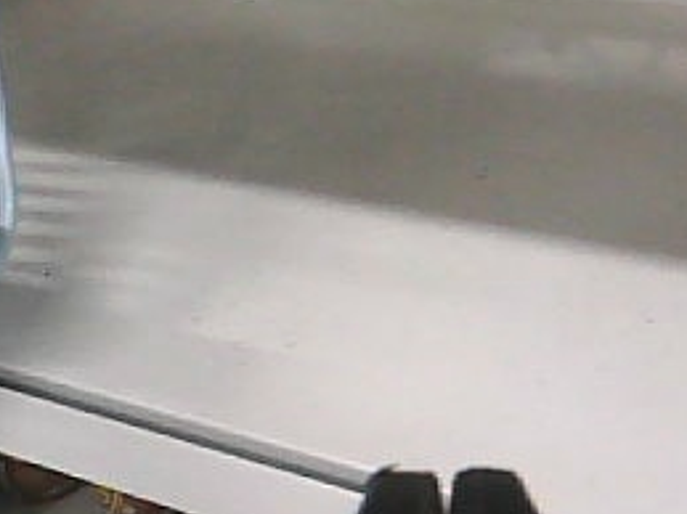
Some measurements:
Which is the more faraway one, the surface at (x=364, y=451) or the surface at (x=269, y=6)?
surface at (x=269, y=6)
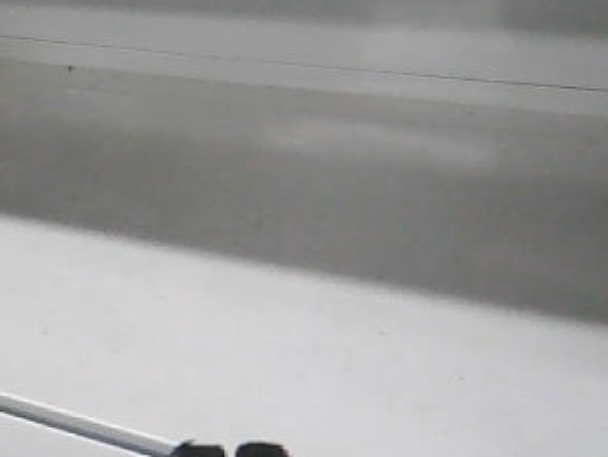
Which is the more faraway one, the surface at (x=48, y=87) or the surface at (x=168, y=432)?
surface at (x=48, y=87)
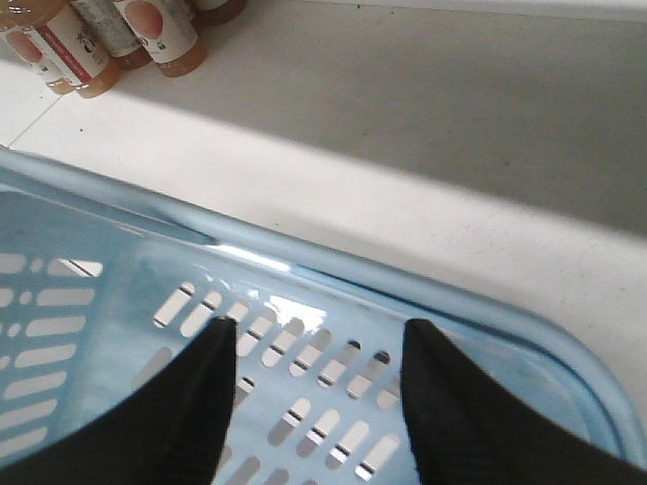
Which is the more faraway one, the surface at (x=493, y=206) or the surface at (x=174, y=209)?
surface at (x=493, y=206)
